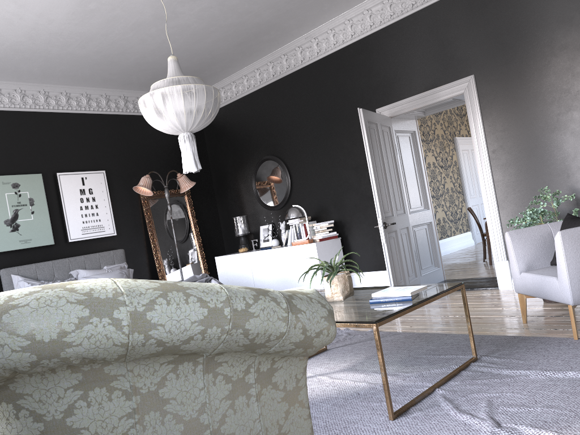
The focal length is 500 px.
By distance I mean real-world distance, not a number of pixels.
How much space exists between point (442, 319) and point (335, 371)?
1612mm

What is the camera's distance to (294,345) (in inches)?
63.9

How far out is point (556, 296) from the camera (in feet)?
12.2

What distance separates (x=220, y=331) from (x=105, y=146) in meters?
7.48

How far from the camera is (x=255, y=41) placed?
7301 millimetres

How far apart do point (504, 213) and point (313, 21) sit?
3.64 meters

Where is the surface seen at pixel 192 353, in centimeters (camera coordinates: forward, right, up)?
(146, -28, -36)

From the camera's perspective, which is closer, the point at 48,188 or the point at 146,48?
the point at 146,48

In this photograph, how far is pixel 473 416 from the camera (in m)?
2.65

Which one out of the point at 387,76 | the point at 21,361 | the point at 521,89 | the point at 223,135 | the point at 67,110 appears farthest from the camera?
the point at 223,135

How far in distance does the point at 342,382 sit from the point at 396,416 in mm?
811

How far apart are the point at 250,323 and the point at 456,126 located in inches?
450

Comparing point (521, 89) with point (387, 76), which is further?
point (387, 76)

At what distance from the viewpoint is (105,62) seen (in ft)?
23.1

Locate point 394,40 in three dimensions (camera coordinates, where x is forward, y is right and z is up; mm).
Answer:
(6503, 1353, 2422)

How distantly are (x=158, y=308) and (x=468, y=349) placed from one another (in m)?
3.15

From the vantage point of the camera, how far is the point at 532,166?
5523mm

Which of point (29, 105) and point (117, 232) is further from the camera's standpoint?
point (117, 232)

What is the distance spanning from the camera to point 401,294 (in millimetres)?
3262

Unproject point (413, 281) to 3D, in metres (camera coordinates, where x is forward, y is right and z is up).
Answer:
(6.40, 1.57, -0.68)

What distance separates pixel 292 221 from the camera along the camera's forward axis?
25.3 ft

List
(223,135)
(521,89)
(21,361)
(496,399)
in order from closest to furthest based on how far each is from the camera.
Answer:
(21,361) < (496,399) < (521,89) < (223,135)

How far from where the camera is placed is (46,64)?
6768mm
